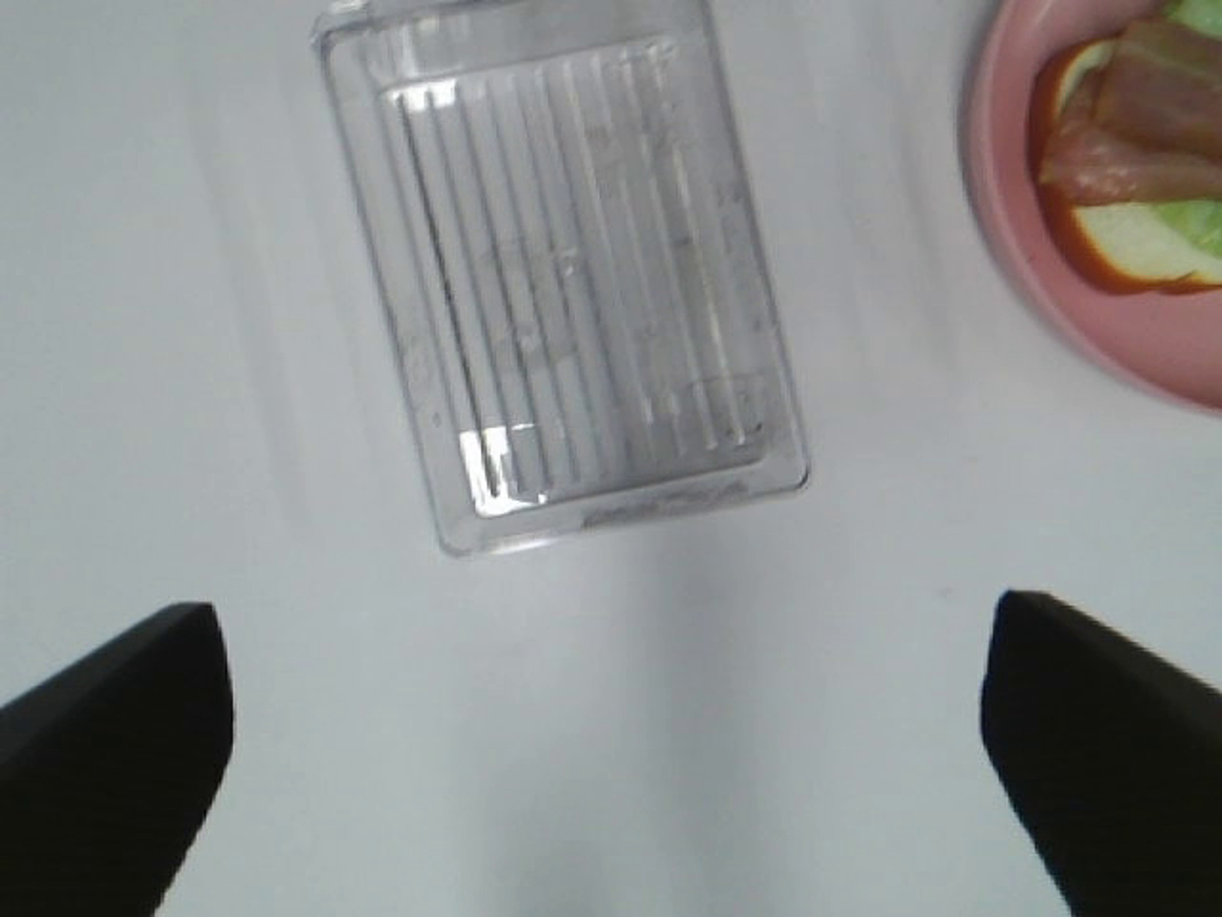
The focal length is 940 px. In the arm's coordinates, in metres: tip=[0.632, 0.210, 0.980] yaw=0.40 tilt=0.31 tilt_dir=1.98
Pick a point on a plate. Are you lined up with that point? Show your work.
Plate: at (1159, 339)
Where the gripper would land: (596, 464)
Offset right in the image: about 0.212 m
Offset up in the image: about 0.053 m
Image right, in the arm's axes = (cos(yaw), sin(yaw)) = (cos(0.40), sin(0.40)) = (0.921, 0.389)
Image up, in the arm's axes = (-sin(yaw), cos(yaw)) = (-0.389, 0.921)
Move = offset right * image right + offset up * image up = 0.212 * (0.921, 0.389) + 0.053 * (-0.389, 0.921) = (0.175, 0.131) m
Goal = tip + move = (0.632, 0.210) + (0.175, 0.131) = (0.807, 0.341) m
Distance to move = sqrt(0.175^2 + 0.131^2) = 0.219 m
Lined up (within 0.02 m)? 0.219 >= 0.02, so no
